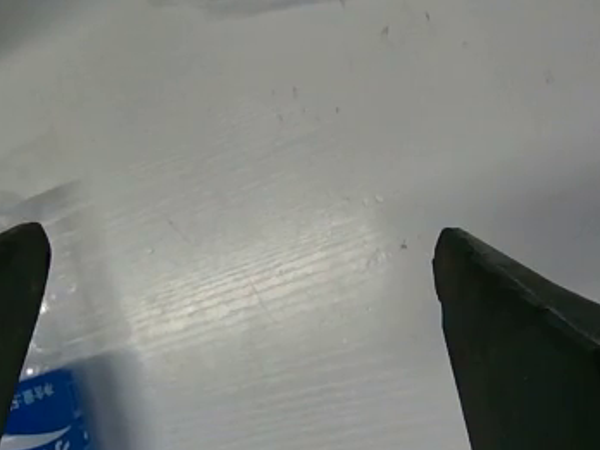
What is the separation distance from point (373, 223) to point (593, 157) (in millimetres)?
97

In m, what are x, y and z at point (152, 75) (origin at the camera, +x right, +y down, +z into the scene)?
(-0.078, -0.079, 0.348)

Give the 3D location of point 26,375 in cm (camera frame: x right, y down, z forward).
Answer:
(-14.7, 8.0, 36.3)

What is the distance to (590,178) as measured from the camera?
11.26 inches

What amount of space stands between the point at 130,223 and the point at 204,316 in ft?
0.207

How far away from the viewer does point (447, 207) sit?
0.304 m

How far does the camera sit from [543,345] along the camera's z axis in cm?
9.4

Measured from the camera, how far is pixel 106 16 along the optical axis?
356 mm

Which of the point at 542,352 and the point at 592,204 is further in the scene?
the point at 592,204

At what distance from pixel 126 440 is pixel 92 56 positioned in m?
0.205

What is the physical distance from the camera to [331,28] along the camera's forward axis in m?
0.318

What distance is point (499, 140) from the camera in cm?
29.6

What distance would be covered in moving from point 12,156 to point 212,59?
0.438 feet

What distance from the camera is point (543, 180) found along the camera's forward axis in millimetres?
291

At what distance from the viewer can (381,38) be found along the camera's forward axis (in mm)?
311

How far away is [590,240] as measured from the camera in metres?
0.287

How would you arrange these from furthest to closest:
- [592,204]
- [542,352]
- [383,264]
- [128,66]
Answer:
1. [128,66]
2. [383,264]
3. [592,204]
4. [542,352]

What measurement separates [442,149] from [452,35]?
0.169 ft

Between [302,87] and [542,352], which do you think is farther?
[302,87]

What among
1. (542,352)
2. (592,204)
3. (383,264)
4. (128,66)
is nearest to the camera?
(542,352)

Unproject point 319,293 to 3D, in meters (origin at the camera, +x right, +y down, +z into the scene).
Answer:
(0.009, 0.032, 0.323)

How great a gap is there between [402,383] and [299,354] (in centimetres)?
4.9

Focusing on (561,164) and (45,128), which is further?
(45,128)
